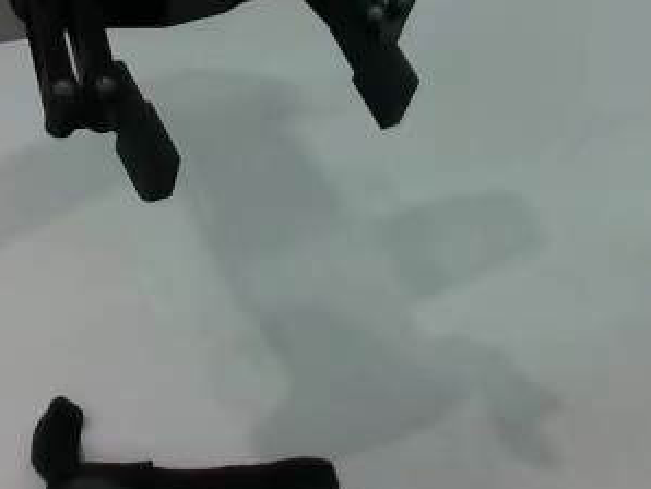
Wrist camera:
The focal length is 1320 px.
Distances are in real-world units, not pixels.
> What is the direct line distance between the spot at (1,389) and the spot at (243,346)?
8.9 centimeters
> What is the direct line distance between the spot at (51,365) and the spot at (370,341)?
12.0 centimeters
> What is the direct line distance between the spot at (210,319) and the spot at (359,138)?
14.5 centimeters
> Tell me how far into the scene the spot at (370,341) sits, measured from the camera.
50.6 centimeters
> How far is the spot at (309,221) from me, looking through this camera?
57.4 centimeters
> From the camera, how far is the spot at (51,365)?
50.9 centimeters
